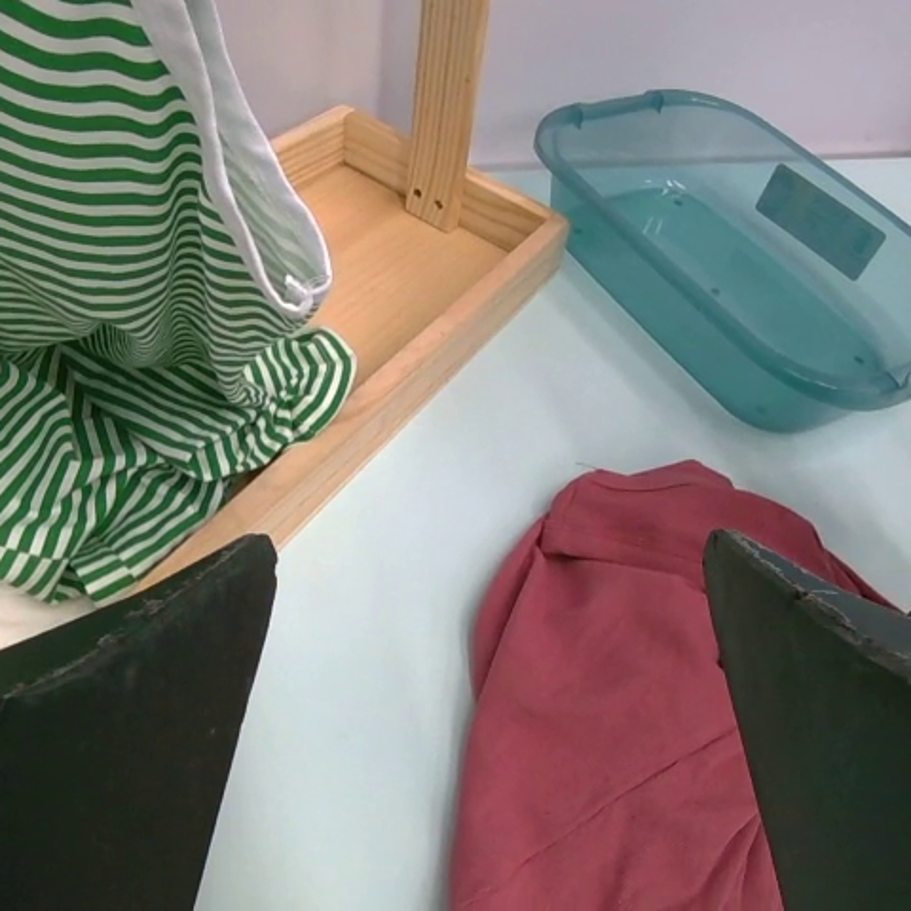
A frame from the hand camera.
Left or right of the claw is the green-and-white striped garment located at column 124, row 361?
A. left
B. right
A. left
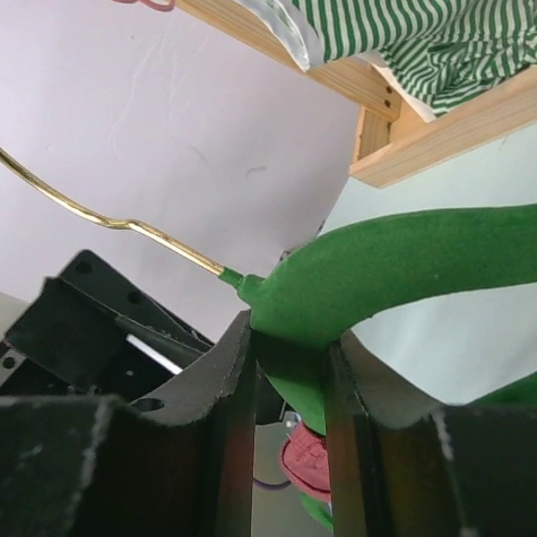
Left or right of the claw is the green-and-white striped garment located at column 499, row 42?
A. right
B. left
A. right
